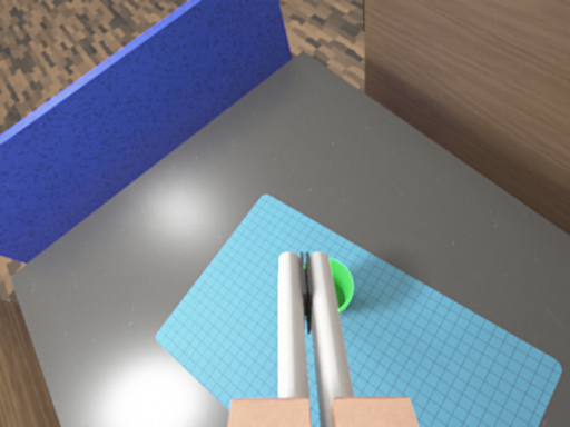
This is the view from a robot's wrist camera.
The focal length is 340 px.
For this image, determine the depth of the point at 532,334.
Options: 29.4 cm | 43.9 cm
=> 43.9 cm
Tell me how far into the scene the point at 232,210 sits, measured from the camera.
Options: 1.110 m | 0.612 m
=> 0.612 m
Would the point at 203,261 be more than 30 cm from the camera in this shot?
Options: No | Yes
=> Yes
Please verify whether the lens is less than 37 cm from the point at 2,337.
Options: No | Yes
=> No
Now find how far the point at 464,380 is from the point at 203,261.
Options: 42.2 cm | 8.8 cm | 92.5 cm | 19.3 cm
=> 42.2 cm
